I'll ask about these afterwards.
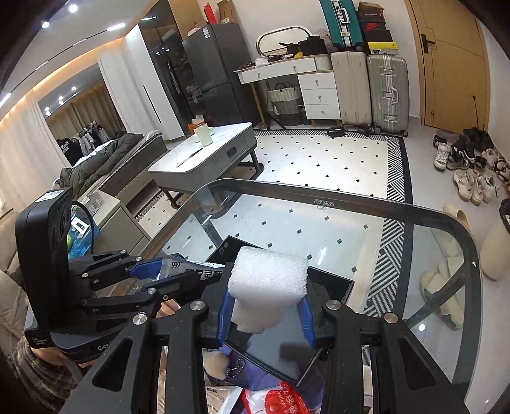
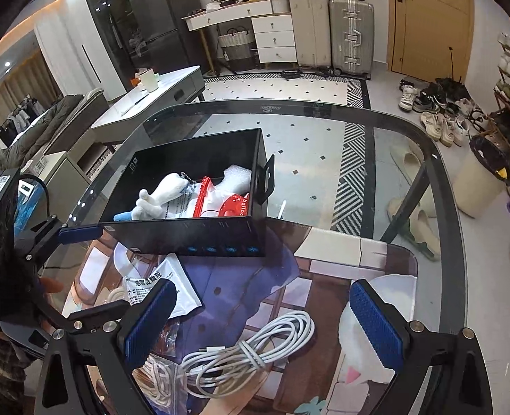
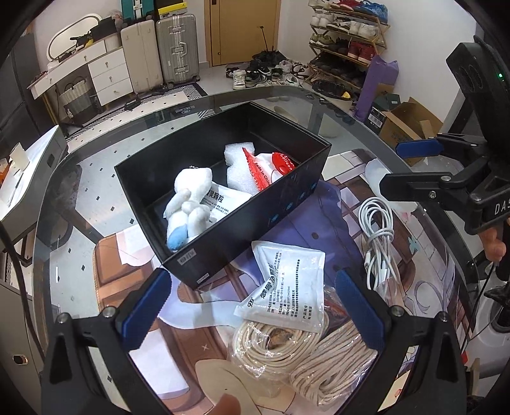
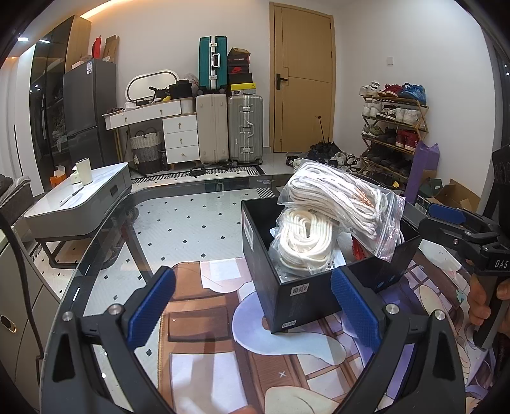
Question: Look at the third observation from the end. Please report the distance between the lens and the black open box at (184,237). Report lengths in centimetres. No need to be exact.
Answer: 19

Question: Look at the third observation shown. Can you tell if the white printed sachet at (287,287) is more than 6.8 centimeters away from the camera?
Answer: Yes

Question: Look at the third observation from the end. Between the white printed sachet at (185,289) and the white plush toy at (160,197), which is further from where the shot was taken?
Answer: white plush toy

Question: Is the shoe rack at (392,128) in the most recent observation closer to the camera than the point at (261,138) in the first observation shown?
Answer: Yes

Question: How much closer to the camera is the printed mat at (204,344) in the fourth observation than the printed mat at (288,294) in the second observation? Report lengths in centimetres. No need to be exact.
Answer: 5

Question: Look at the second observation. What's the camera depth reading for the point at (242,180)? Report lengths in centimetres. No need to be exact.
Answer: 25

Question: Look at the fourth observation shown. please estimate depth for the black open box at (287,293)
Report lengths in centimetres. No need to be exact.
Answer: 12

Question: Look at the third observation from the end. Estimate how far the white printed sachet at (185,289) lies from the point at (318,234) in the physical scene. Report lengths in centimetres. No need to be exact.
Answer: 15

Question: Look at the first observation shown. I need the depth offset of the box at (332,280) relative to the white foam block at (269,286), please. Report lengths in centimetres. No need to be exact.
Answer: 11

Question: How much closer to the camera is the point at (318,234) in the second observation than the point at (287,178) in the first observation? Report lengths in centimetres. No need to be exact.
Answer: 100

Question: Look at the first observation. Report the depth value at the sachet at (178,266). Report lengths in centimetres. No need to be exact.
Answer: 16

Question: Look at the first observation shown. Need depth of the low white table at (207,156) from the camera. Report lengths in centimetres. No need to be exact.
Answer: 94

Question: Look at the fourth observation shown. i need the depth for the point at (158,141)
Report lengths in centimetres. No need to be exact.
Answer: 175

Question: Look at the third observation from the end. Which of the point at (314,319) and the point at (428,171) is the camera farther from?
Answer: point at (428,171)

